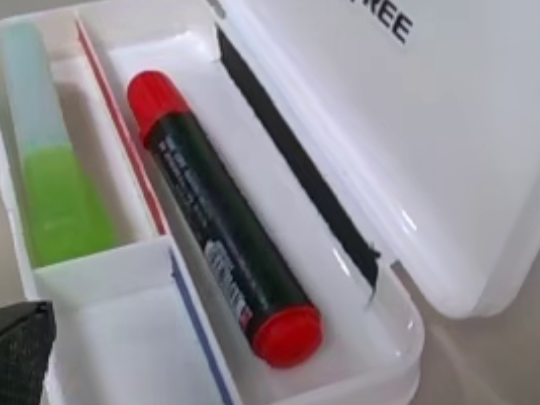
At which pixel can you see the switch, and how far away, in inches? Can't see any switch
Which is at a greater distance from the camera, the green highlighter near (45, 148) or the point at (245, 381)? green highlighter near (45, 148)
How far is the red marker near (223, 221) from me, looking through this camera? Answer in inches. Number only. 7.5
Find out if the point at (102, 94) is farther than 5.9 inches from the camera Yes
